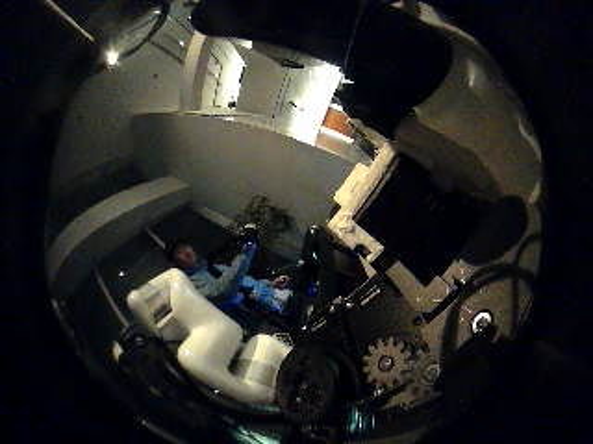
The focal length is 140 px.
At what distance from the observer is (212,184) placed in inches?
89.20

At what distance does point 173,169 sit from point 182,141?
0.740m

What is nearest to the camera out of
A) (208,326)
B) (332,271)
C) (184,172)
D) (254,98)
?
(208,326)

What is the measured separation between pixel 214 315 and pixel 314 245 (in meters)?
0.772

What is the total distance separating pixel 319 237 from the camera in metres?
0.978

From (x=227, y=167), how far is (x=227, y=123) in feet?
2.286

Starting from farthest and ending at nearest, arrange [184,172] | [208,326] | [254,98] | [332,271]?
[254,98], [184,172], [332,271], [208,326]

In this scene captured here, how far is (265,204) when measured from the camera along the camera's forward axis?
6.928 ft

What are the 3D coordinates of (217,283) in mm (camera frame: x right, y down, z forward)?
(-501, 424, 799)

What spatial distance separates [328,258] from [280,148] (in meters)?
1.530

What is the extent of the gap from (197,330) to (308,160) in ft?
6.064

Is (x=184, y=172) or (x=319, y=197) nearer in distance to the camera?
(x=319, y=197)

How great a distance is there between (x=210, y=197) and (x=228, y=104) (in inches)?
159.27

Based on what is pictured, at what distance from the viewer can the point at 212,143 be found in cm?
189.7

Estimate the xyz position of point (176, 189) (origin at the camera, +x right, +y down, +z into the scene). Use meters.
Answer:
(-2.323, -0.592, 2.234)

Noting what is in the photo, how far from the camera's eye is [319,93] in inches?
163.21

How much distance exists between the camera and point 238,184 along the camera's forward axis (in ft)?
7.007

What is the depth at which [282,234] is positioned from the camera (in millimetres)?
2375

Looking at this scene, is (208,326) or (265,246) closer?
(208,326)

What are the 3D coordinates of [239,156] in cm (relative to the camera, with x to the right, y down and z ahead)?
(-80.6, -94.1, 190.1)

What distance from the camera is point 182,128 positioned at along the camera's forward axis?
6.132 feet

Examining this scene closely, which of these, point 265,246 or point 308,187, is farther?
point 265,246

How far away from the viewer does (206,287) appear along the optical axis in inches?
29.99
